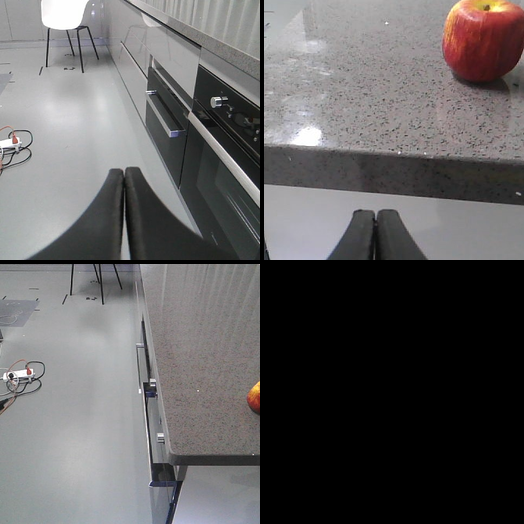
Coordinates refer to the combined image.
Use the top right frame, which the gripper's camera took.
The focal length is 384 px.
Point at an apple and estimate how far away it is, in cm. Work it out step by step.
Pixel: (486, 37)
Edge pixels: (443, 29), (523, 49)
Size in the image = sqrt((523 - 443)^2 + (49 - 29)^2) = 82 px
Real size ≈ 6.9 cm
Distance from the camera = focal length * real size / size in the image = 384 * 6.9 / 82 = 32.3 cm
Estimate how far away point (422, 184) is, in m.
0.27
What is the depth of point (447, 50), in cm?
33.9
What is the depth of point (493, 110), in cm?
30.7
